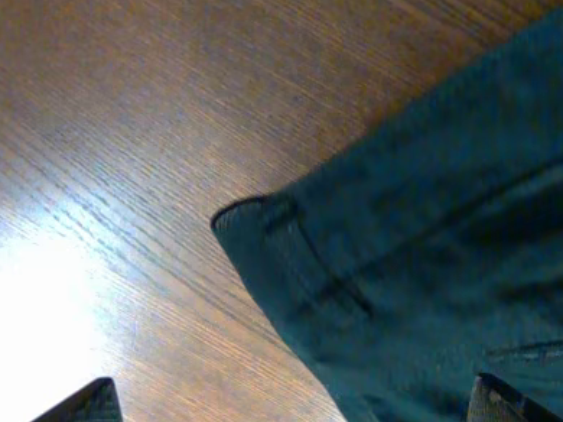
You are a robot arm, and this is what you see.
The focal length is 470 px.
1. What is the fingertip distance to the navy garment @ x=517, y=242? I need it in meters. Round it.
0.14 m
